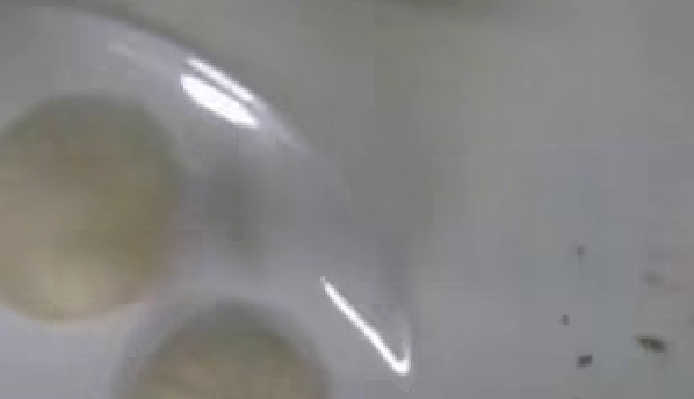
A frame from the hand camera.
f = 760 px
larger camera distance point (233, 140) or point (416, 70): point (416, 70)
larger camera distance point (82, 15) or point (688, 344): point (688, 344)
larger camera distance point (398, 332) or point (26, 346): point (398, 332)
